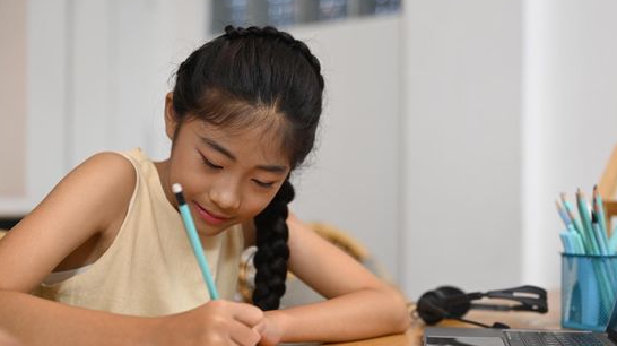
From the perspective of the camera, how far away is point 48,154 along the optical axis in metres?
3.00

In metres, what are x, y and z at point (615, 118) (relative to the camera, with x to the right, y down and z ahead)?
(0.84, -0.15, 2.32)

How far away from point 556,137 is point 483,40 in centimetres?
35

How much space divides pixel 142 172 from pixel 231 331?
443 millimetres

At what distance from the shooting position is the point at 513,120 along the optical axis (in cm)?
240

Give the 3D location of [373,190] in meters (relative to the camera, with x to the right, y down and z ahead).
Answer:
(0.21, 0.06, 2.75)

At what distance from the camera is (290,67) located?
1.08m

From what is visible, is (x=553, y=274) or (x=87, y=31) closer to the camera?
(x=553, y=274)

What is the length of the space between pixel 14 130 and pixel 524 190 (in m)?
1.80

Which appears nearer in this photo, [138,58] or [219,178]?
[219,178]

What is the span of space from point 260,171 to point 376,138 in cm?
175

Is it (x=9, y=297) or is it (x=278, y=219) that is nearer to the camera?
(x=9, y=297)

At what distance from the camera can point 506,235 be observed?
7.92ft

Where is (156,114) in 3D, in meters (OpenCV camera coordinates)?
(-0.61, -0.23, 3.35)

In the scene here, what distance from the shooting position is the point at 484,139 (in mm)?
2445

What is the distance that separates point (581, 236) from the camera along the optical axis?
118 centimetres

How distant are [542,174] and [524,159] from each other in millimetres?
104

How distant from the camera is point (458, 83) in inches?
98.0

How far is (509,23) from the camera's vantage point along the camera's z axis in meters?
2.41

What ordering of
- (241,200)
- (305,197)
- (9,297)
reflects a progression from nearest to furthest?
(9,297)
(241,200)
(305,197)

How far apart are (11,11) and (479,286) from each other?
190 cm

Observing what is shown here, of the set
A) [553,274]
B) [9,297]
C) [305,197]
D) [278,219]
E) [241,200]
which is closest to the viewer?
[9,297]

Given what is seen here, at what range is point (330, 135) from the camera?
2.82 m
